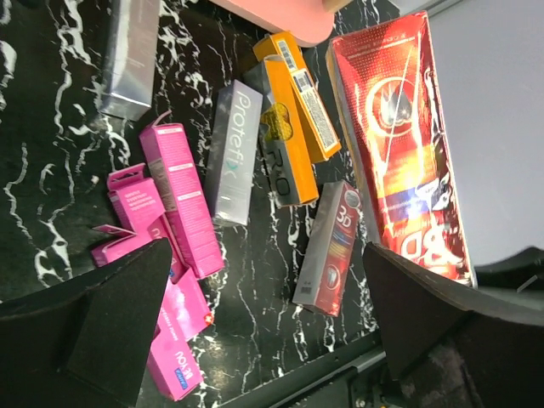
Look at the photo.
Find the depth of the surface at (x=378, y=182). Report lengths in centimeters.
20.9 cm
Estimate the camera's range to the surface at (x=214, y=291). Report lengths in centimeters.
38.6 cm
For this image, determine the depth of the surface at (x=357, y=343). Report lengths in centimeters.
55.0 cm
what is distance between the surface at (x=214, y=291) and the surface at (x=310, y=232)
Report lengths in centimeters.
18.2 cm
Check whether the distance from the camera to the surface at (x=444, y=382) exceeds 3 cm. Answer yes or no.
yes
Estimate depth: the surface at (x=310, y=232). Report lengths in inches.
19.8 in
